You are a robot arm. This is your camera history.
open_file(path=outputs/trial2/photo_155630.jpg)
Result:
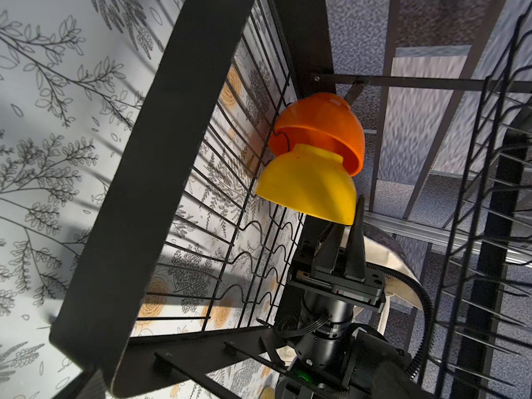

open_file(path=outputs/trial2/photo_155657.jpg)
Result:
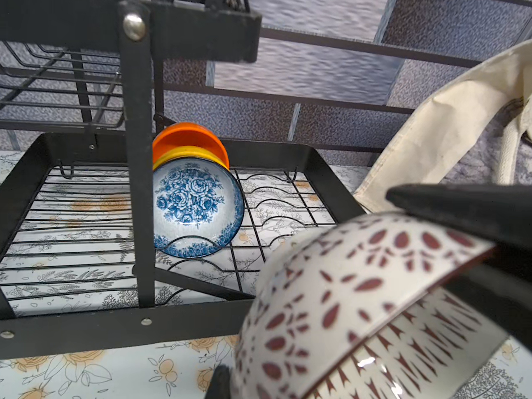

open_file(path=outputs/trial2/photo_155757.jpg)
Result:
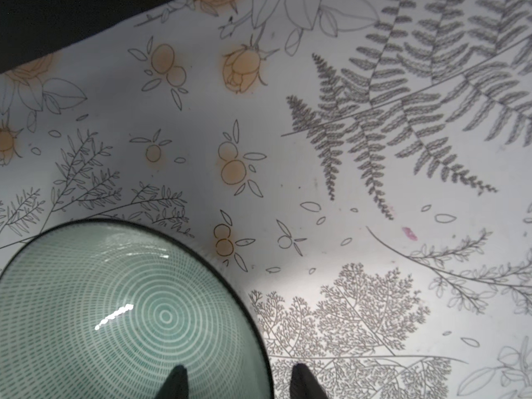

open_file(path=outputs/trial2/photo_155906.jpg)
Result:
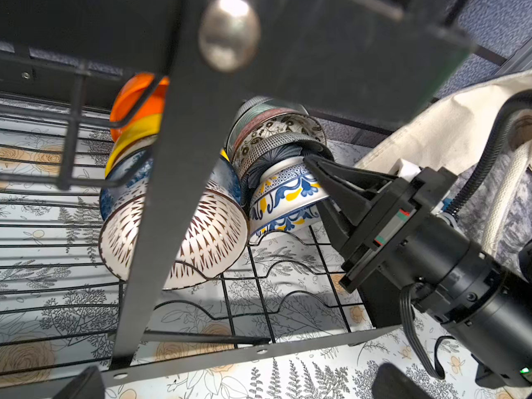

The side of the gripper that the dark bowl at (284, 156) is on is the right.
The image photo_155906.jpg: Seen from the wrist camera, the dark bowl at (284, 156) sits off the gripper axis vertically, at 1.8 cm up.
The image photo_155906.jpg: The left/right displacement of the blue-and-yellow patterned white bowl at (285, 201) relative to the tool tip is 4.2 cm right.
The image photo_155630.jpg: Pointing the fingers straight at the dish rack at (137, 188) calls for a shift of 5.0 cm left and 3.8 cm up.
